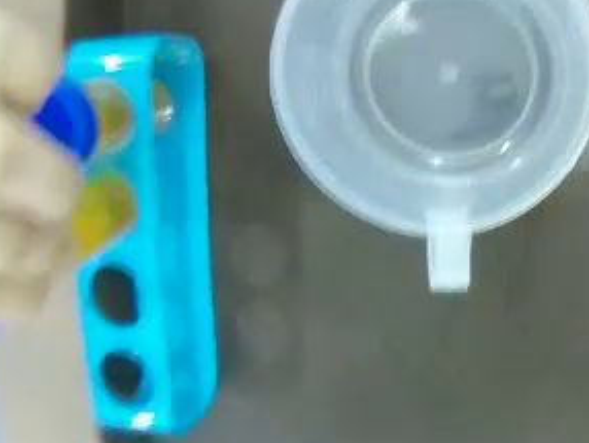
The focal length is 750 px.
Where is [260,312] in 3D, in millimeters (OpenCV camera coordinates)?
(-17, 43, 359)

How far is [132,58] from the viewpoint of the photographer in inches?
11.41

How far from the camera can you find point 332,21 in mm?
238

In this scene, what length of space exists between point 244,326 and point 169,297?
5.8 cm

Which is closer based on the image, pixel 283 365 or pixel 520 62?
pixel 520 62

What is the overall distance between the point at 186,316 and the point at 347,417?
0.096 metres

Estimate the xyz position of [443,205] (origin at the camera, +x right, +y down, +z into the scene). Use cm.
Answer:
(4.5, -0.5, 22.5)

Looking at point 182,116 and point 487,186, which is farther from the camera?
point 182,116

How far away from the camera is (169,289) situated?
315 mm

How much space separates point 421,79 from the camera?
31.7cm

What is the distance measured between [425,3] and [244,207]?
12.4 cm

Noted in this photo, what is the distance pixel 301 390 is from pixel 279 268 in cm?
6.3

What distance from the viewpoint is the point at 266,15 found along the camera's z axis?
0.328m

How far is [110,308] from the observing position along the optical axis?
316 mm

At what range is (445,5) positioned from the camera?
30.8cm

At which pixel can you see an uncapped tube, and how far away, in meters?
(104, 205), 0.281 meters

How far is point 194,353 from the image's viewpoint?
343 mm

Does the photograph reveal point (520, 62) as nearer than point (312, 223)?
Yes
